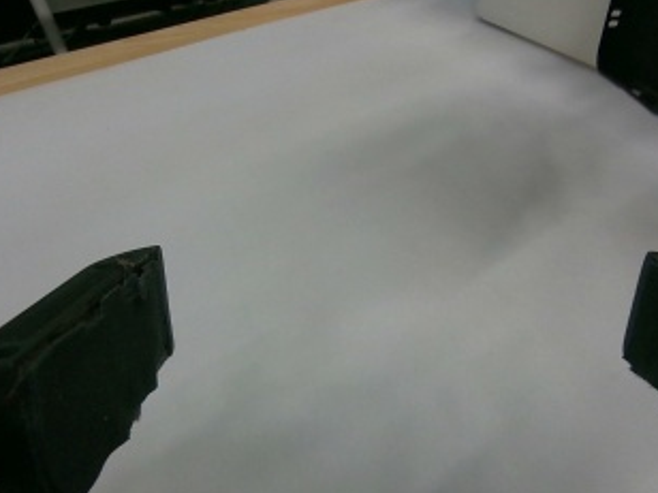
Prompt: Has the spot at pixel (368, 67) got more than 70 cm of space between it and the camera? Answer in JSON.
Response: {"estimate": false}

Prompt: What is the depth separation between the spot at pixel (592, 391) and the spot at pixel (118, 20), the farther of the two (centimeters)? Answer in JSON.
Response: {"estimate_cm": 177.9}

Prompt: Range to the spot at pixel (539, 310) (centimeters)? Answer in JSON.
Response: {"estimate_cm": 20.1}

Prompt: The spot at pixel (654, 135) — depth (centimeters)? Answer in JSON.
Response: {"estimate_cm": 29.4}

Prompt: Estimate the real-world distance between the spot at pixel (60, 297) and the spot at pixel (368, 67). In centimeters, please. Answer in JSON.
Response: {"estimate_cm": 33.7}

